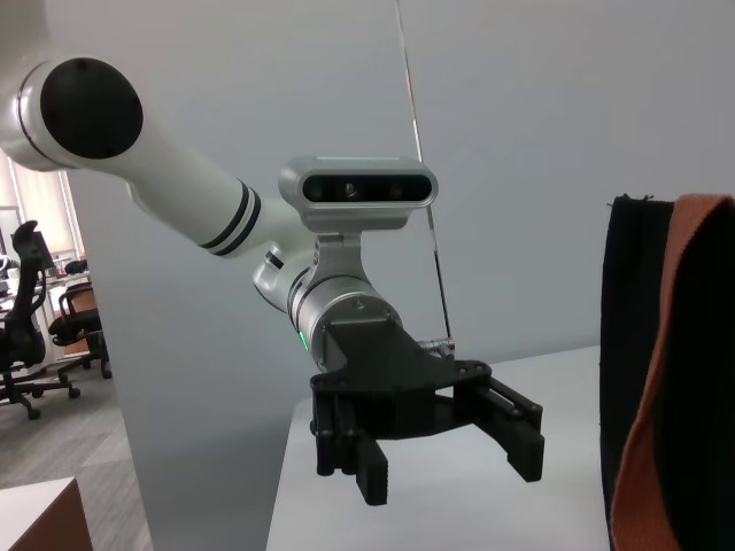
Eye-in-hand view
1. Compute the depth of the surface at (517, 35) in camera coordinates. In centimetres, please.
79.7 centimetres
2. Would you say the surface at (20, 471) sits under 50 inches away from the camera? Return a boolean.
false
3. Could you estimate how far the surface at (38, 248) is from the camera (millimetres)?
3993 millimetres
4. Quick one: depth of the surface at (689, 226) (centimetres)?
28.4 centimetres
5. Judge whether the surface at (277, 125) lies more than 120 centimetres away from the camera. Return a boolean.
false
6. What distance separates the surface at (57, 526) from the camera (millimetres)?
1322 millimetres
